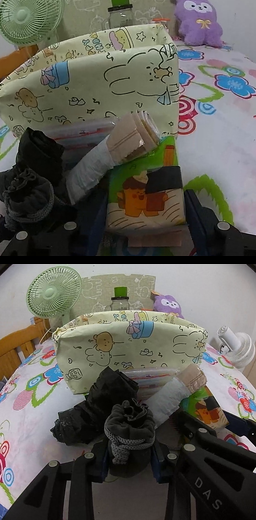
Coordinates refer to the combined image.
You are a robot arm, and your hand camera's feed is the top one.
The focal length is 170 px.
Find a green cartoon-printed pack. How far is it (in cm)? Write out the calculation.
Position in the image: (148, 190)
Edges: (109, 188), (182, 183)
Apparent size = √((182 − 109)² + (188 − 183)²) = 73 px
Real size ≈ 4.8 cm
Depth = focal length × real size ÷ apparent size = 170 × 4.8 ÷ 73 = 11.2 cm
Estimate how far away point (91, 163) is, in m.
0.119
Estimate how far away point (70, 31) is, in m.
0.478
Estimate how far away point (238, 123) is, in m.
0.183
